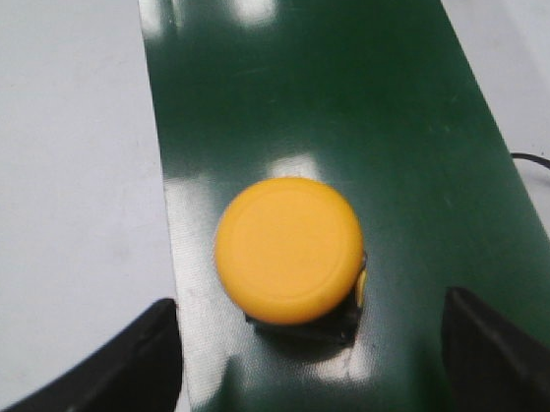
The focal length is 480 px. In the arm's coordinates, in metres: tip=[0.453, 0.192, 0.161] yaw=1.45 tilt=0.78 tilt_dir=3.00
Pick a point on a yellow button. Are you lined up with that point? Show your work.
Yellow button: pixel (288, 251)
Where the gripper would land if it went straight down: (315, 360)
Offset right in the picture ≈ -0.007 m
Offset up in the picture ≈ 0.019 m
Picture right, in the arm's axes = (cos(yaw), sin(yaw)) = (cos(1.45), sin(1.45)) = (0.121, 0.993)
Picture up, in the arm's axes = (-sin(yaw), cos(yaw)) = (-0.993, 0.121)
Move = offset right · picture right + offset up · picture up = -0.007 · (0.121, 0.993) + 0.019 · (-0.993, 0.121) = (-0.020, -0.005) m
Target = tip + move = (0.453, 0.192) + (-0.020, -0.005) = (0.433, 0.187) m
Distance to move = √((-0.020)² + (-0.005)²) = 0.021 m
Lined up (within 0.02 m)? 0.021 ≥ 0.02, so no
